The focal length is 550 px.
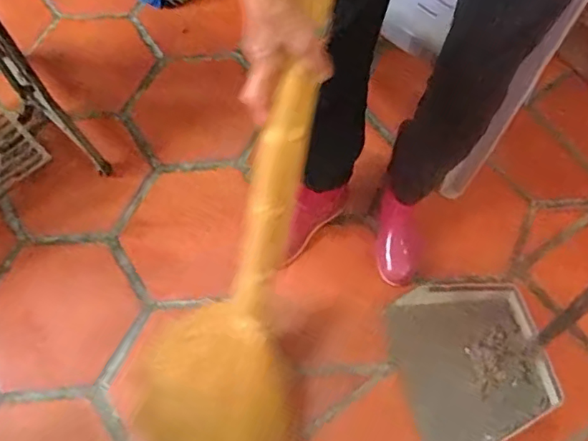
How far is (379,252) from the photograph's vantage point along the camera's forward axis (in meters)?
0.971

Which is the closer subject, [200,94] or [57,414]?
[57,414]

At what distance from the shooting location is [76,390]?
91.0 centimetres

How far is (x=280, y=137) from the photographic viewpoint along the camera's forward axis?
570 mm

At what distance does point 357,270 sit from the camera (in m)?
1.003

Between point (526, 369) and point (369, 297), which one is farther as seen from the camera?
point (369, 297)

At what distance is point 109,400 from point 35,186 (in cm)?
43.4

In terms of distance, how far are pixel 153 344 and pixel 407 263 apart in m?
0.442

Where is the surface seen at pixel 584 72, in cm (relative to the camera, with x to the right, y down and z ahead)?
(58.8, -29.9, 108.0)

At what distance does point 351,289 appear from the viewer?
98.3cm

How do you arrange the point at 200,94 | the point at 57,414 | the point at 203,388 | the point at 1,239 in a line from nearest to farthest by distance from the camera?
the point at 203,388 → the point at 57,414 → the point at 1,239 → the point at 200,94

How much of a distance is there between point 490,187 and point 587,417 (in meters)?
0.436

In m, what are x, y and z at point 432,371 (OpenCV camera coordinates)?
(0.232, 0.251, 0.908)

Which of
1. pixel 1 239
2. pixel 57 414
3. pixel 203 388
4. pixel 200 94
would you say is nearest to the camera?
pixel 203 388

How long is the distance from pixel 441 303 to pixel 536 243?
0.715 feet

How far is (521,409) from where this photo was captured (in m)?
0.837

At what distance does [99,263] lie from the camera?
99.9 centimetres

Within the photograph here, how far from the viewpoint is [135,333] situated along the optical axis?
928 millimetres

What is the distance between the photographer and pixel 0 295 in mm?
967

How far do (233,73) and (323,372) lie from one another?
2.179 feet

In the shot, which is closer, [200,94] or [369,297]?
[369,297]

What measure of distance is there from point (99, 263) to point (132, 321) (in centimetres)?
12.6

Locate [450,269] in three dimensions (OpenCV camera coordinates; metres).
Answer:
(0.280, 0.087, 0.965)
